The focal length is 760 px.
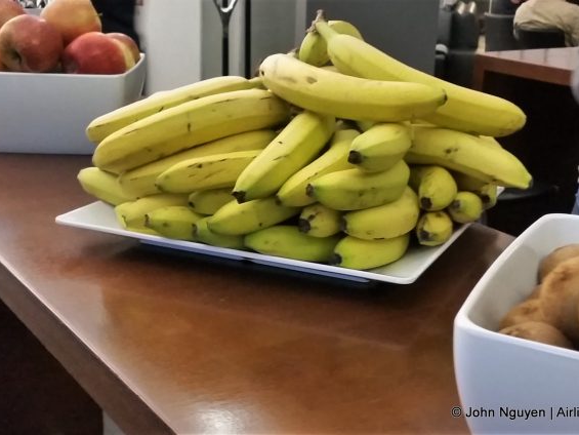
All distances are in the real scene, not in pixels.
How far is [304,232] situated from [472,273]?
0.17 metres

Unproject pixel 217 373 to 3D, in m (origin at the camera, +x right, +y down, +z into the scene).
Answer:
(-0.05, 0.11, 0.51)

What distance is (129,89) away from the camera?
1.08 m

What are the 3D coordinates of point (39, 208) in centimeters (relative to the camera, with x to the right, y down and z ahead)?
(-28, -1, 86)

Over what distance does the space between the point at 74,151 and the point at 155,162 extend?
16.6 inches

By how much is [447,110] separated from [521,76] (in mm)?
1604

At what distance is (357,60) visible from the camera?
0.69m

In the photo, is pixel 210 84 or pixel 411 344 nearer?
pixel 411 344

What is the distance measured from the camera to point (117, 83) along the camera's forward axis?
3.38ft

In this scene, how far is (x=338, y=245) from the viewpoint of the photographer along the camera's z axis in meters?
0.64

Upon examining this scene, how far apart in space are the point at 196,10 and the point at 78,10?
95 centimetres

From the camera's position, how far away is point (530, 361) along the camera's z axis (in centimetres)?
37

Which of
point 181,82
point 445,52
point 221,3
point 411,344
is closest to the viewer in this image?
point 411,344

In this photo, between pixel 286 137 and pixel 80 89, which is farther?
pixel 80 89

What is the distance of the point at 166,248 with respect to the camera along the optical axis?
72 centimetres

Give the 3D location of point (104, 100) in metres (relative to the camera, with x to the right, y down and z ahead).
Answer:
(-0.25, -0.16, 1.03)

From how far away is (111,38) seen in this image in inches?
42.3

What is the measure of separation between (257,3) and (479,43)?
7.21ft

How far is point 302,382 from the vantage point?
51cm

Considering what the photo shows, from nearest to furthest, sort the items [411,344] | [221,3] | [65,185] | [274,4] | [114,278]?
[411,344], [114,278], [65,185], [221,3], [274,4]

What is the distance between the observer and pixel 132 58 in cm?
110

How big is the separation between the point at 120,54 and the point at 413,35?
189cm

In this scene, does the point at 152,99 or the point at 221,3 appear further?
the point at 221,3
